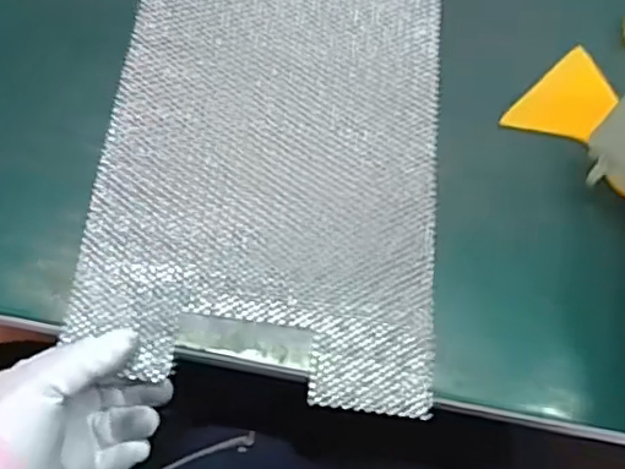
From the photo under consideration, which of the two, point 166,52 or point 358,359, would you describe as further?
point 166,52

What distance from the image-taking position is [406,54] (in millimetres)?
473

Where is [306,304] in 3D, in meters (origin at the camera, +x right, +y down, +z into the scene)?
(-0.004, 0.039, 0.411)

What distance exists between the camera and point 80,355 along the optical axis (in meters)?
0.361

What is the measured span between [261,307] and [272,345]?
0.073 feet

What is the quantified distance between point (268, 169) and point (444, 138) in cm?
11.7

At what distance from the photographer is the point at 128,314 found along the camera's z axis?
394 mm

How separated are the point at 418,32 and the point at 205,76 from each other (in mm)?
147

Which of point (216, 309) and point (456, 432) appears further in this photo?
point (456, 432)

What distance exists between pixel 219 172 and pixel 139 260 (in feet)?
0.239

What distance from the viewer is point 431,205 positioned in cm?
42.9

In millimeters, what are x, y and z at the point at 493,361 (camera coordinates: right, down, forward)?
(103, 72, 423)

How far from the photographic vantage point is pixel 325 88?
1.519 ft

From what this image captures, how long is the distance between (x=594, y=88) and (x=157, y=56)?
0.287m

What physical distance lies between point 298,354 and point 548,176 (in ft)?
0.627

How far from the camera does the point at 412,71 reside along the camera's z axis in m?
0.468

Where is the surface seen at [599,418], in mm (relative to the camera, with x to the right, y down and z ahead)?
(150, 96, 395)

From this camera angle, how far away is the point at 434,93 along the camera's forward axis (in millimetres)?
460

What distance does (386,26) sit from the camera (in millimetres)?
482

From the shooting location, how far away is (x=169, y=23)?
46.9 cm

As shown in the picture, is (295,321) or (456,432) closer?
(295,321)
